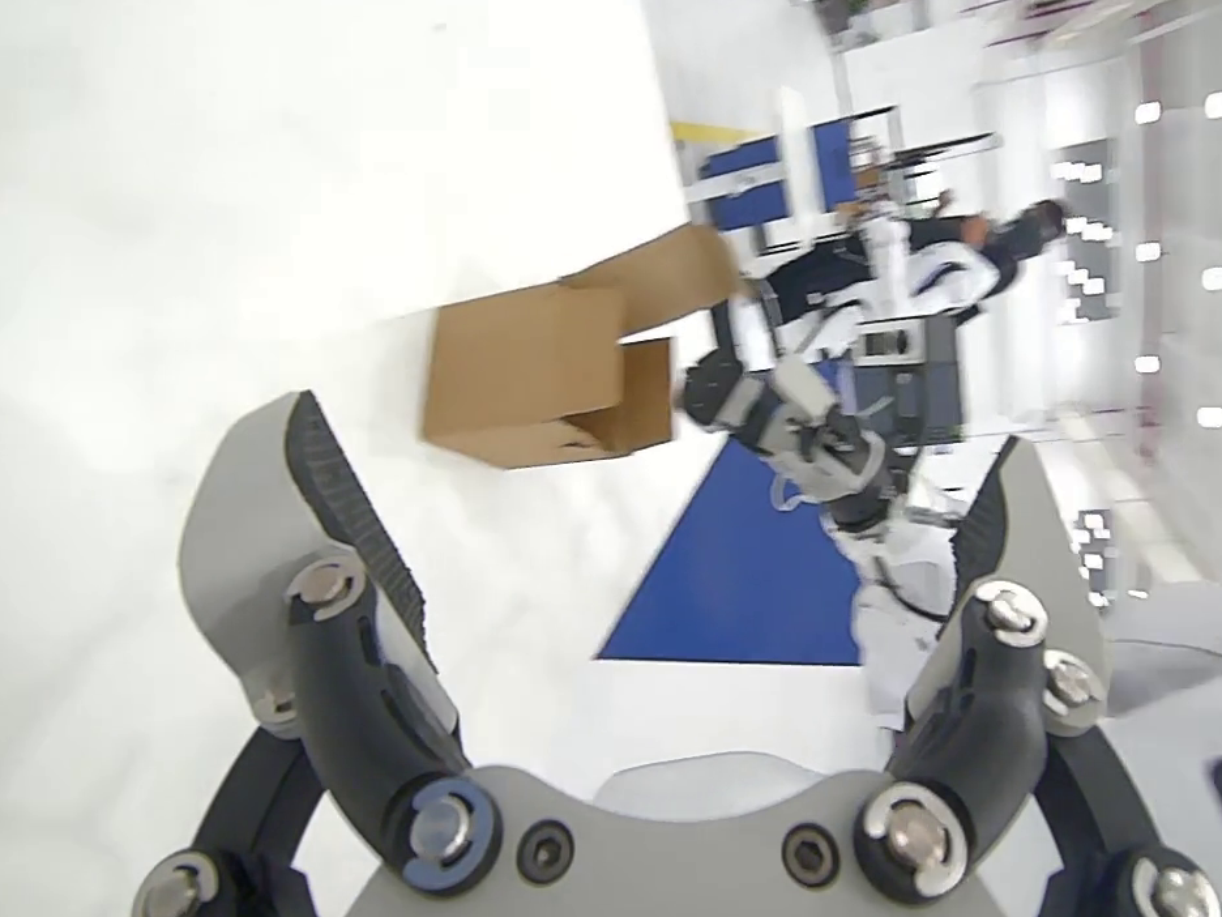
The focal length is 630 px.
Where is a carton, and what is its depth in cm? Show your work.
Position in the image: (529, 380)
Edges: (555, 280), (614, 458)
Size in the image = √((614 - 555)² + (458 - 280)²) = 188 px
True size ≈ 10.6 cm
Distance from the camera = focal length × true size / size in the image = 630 × 10.6 / 188 = 35.5 cm
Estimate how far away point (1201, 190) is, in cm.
538.4
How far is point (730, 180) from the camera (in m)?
2.396
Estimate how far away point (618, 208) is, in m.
0.622
